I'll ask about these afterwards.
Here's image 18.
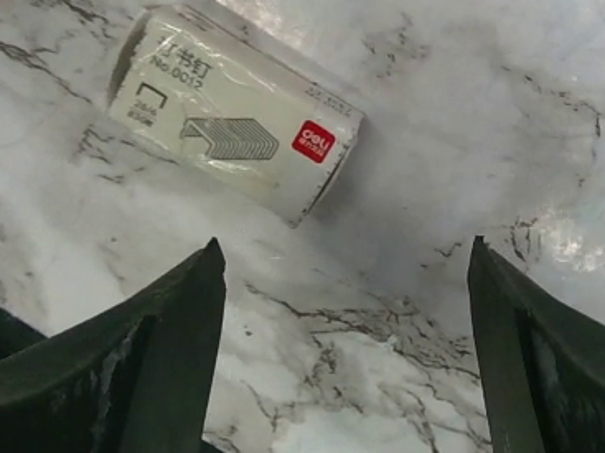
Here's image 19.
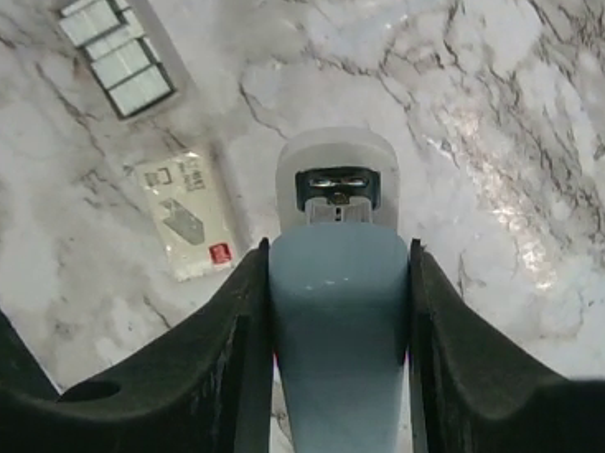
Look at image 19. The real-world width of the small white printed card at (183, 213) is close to 0.031 metres.
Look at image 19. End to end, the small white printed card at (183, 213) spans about 0.051 metres.
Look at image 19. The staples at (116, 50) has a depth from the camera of 0.263 metres.
